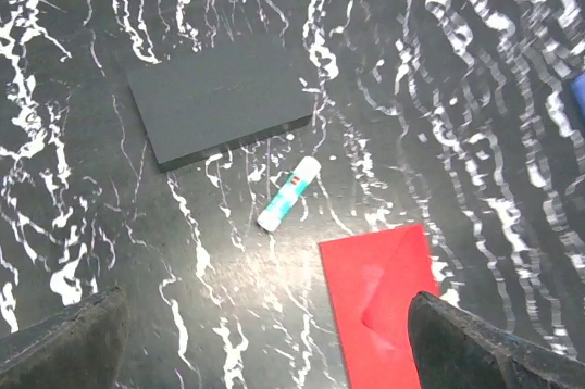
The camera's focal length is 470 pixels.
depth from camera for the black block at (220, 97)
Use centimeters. About 45.6 centimeters.
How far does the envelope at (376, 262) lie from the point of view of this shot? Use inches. About 18.4 inches.
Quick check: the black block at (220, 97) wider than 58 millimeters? Yes.
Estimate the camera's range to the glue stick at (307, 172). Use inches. About 18.1 inches.
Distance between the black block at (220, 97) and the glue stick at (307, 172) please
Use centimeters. About 11.2 centimeters.
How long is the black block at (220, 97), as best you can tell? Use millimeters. About 156 millimeters.
